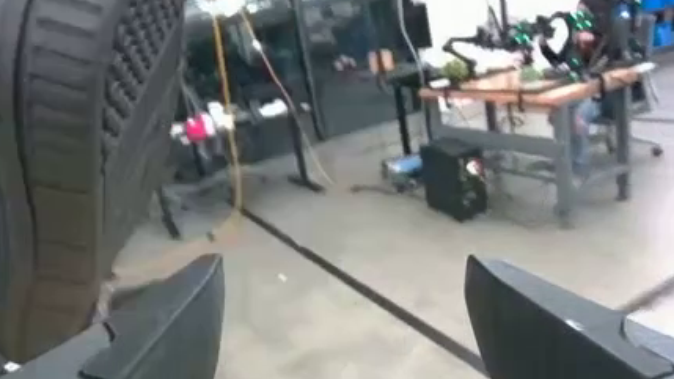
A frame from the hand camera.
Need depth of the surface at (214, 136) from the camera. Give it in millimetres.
I'd say 4428 millimetres.
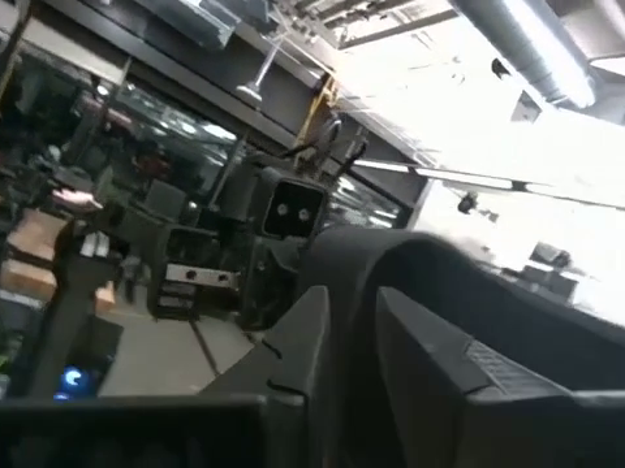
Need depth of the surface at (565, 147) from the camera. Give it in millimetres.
I'd say 2699 millimetres.
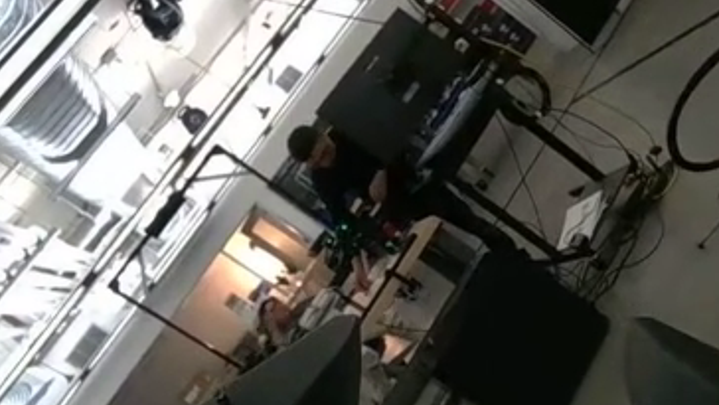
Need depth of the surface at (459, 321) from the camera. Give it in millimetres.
I'd say 2516 millimetres.
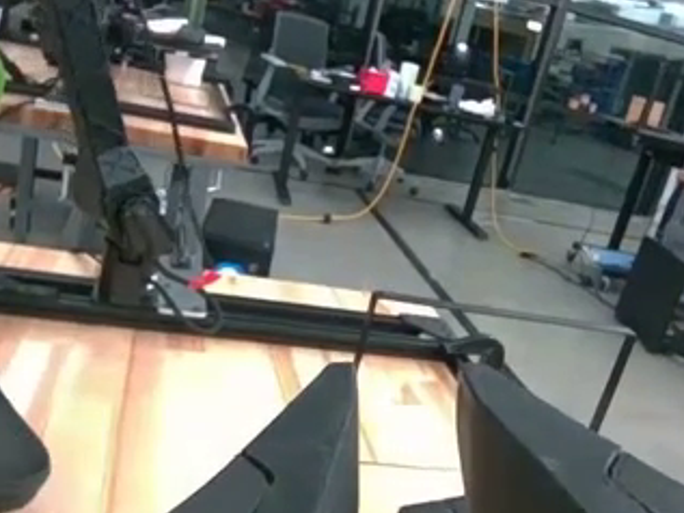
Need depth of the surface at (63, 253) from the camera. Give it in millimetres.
I'd say 838 millimetres.
